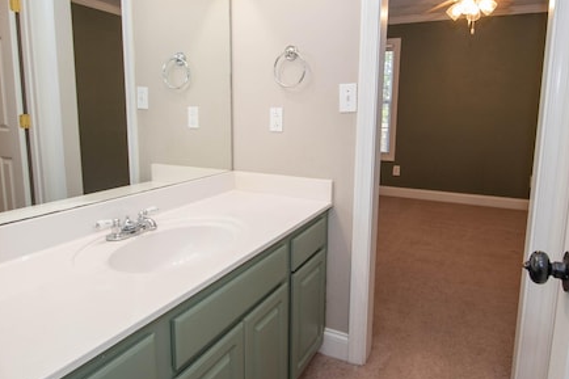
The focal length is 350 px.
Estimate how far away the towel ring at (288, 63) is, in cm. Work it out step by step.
Edge pixels: (290, 45), (290, 88)
Physical size ≈ 21.6 cm
Size in the image = 88 − 45 = 43 px
Distance = focal length × physical size / size in the image = 350 × 21.6 / 43 = 175.8 cm
